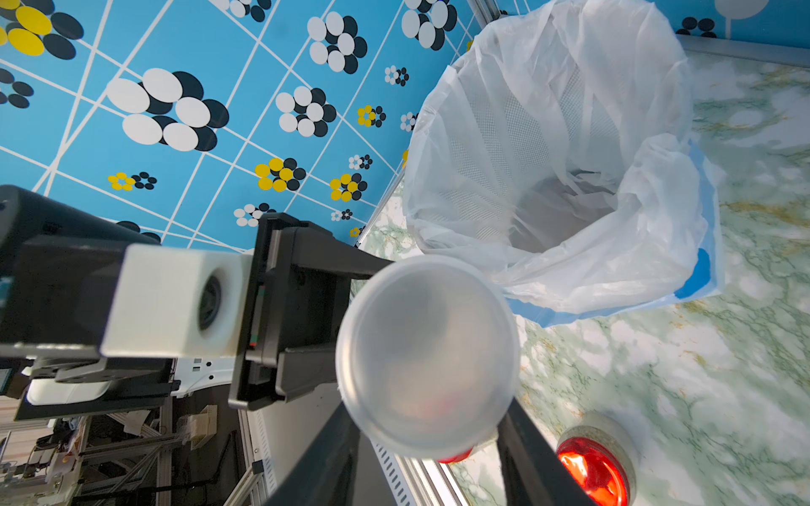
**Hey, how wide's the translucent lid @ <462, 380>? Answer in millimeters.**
53 mm.

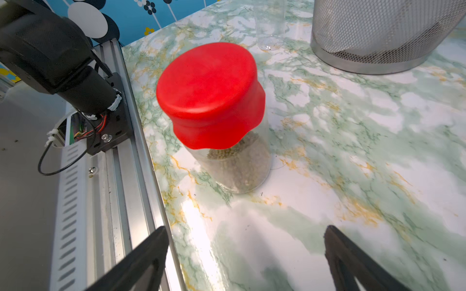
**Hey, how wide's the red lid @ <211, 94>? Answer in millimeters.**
56 mm.

